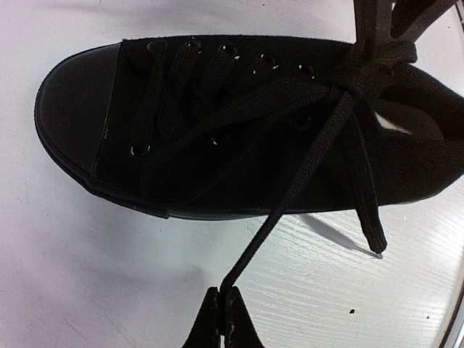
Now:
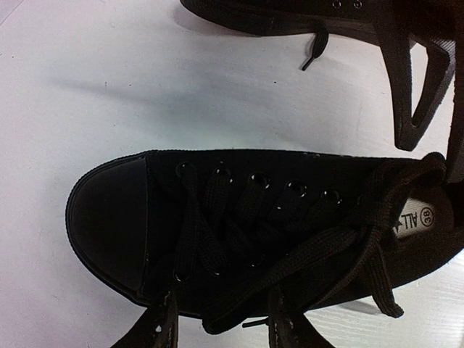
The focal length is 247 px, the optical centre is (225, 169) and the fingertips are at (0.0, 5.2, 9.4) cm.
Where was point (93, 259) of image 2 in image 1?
[54, 139]
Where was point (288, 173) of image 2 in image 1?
[261, 46]
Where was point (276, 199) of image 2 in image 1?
[246, 68]
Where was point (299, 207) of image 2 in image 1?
[270, 76]
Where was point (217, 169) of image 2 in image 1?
[188, 43]
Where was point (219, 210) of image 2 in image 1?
[184, 76]
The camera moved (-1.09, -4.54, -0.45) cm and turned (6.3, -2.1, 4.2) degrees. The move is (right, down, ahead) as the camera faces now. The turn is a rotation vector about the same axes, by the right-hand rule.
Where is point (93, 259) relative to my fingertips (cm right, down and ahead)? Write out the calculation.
In image 1: (54, 139)
Lens distortion: too large to triangulate
Depth ≈ 10.5 cm
Right of the camera ≈ -6.5 cm
Down from the camera ≈ 4.5 cm
From the fingertips = (right, down, depth) − fingertips = (-6.5, 4.5, 10.5) − (0.0, 5.2, 9.4) = (-6.5, -0.7, 1.1) cm
Would closing now pinch that exact spot? no
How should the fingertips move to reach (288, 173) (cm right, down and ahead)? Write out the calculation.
In image 1: (261, 46)
Lens distortion: too large to triangulate
Depth ≈ 10.7 cm
Right of the camera = (x − centre x) × depth / focal length = (288 − 225) × 10.7 / 247 = 2.7 cm
Down from the camera = (y − centre y) × depth / focal length = (173 − 169) × 10.7 / 247 = 0.2 cm
From the fingertips = (right, down, depth) − fingertips = (2.7, 0.2, 10.7) − (0.0, 5.2, 9.4) = (2.7, -5.0, 1.3) cm
Would closing now pinch that exact spot? no
